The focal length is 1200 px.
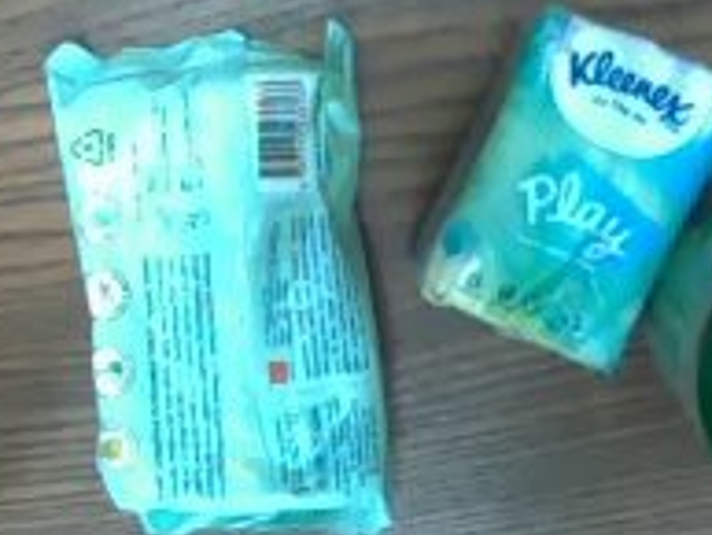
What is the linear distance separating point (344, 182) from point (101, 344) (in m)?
0.073

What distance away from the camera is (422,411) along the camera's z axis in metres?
0.326

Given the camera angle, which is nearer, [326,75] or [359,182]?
[326,75]

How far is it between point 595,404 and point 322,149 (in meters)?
0.099

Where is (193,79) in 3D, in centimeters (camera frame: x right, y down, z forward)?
(-4.0, -4.6, 28.9)

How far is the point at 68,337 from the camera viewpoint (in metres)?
0.324

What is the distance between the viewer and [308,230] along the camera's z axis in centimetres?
29.2

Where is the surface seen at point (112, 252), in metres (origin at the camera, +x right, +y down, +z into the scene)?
(-0.061, -0.004, 0.294)

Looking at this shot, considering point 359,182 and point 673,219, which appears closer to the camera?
point 673,219

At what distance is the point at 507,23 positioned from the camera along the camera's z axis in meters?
0.301

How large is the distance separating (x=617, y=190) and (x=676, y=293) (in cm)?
2.6

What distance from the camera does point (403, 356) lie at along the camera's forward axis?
32.3 cm

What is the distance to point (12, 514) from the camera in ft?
1.105

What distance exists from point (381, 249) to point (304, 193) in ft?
0.114

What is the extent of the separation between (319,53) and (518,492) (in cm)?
12.6

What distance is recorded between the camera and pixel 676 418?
0.326 meters

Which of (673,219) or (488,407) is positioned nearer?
(673,219)

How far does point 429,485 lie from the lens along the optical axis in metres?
0.332

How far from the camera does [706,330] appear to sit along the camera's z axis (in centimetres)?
25.6

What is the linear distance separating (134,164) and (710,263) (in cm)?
13.2

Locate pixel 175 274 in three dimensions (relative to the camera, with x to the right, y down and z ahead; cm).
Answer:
(-4.5, 0.2, 29.4)
